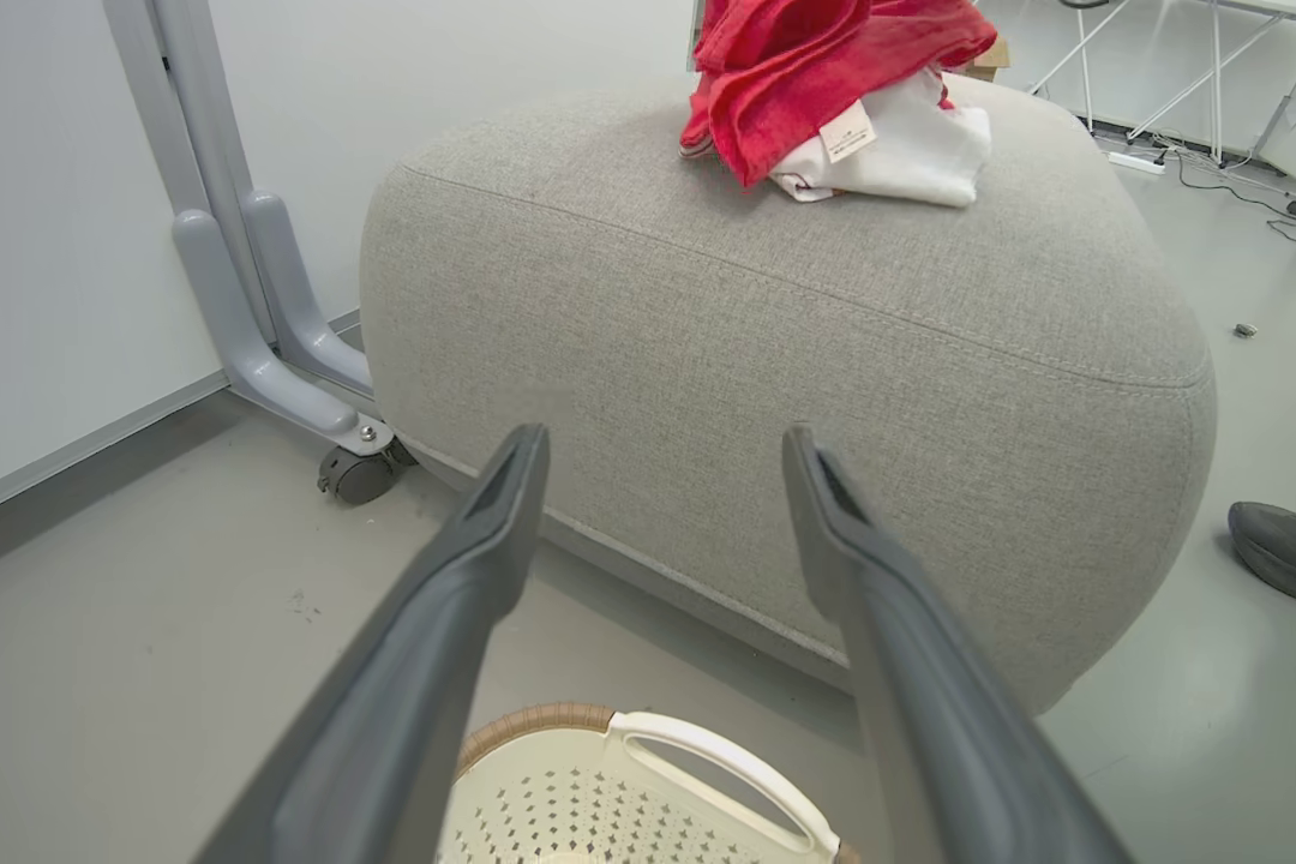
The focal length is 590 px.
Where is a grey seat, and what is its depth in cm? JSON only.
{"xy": [781, 361], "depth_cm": 30.3}
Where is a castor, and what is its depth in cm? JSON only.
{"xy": [358, 475], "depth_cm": 56.0}
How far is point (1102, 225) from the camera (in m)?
0.355
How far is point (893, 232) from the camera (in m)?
0.317
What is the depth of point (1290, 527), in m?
0.598
